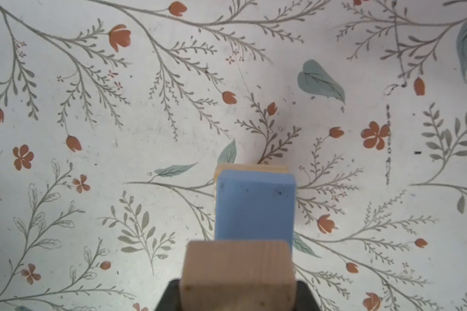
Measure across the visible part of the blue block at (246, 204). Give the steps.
Physical span ~ 2.8 cm
Edges: (215, 201), (294, 210)
Span in the image = sqrt((294 - 215)**2 + (210 - 201)**2) = 80 px
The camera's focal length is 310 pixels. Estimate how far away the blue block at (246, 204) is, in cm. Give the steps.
Distance = focal length * physical span / span in the image = 310 * 2.8 / 80 = 10.8 cm
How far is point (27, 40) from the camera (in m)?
0.208
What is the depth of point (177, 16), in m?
0.196
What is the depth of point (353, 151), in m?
0.192
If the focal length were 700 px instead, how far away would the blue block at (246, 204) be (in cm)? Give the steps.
Distance = focal length * physical span / span in the image = 700 * 2.8 / 80 = 24.5 cm
